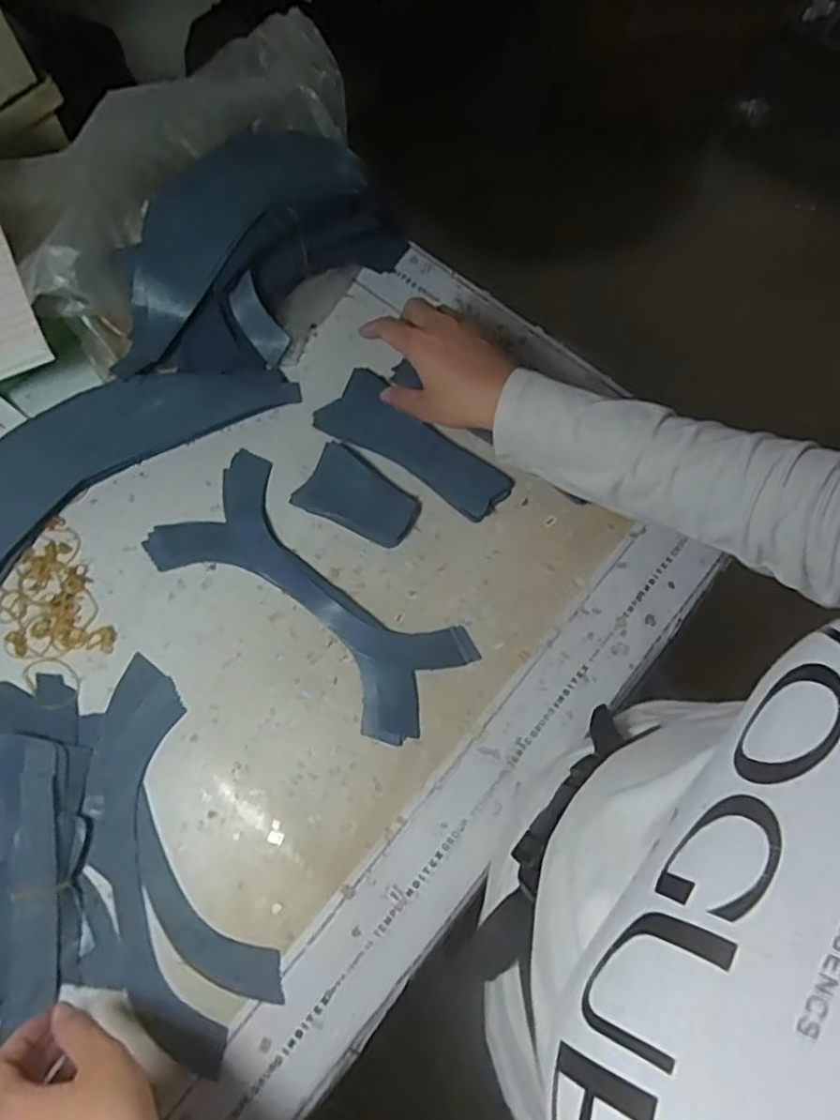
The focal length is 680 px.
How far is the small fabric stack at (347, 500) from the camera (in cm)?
53.5
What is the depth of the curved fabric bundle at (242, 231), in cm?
57.2
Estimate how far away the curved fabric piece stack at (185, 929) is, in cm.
45.8
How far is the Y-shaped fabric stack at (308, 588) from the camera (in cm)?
51.4
